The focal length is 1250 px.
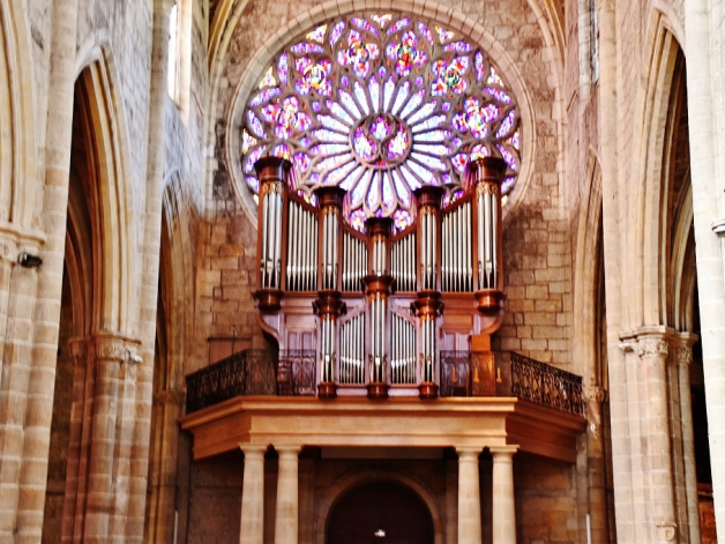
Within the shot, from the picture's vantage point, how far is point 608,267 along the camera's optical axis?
1717 centimetres

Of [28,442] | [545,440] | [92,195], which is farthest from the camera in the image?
[545,440]

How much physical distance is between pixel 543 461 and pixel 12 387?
11.4 meters

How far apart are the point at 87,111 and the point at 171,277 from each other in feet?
18.7

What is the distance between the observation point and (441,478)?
21.3 m

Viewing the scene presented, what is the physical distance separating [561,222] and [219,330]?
253 inches

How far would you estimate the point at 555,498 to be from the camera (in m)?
21.1

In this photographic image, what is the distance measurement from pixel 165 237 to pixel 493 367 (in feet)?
19.0

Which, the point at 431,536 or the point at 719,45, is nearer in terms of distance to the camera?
the point at 719,45

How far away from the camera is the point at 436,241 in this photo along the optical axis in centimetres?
2095

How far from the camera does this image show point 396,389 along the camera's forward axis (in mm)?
19641

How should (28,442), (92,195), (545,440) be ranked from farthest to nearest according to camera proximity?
1. (545,440)
2. (92,195)
3. (28,442)

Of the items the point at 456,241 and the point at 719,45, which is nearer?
the point at 719,45

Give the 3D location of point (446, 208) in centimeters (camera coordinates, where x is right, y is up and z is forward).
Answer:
(143, 108, 2131)

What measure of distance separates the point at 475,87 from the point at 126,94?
894 centimetres

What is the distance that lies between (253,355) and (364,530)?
4023 millimetres

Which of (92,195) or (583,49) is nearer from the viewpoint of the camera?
(92,195)

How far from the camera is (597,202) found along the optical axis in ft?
66.3

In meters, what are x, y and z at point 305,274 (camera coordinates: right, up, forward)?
(-0.95, -0.04, 20.91)

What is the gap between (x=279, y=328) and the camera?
68.2ft

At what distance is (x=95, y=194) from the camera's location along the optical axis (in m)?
16.4

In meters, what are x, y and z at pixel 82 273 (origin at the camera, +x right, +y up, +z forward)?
(-4.12, -0.02, 18.41)

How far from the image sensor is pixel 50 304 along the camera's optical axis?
12633mm
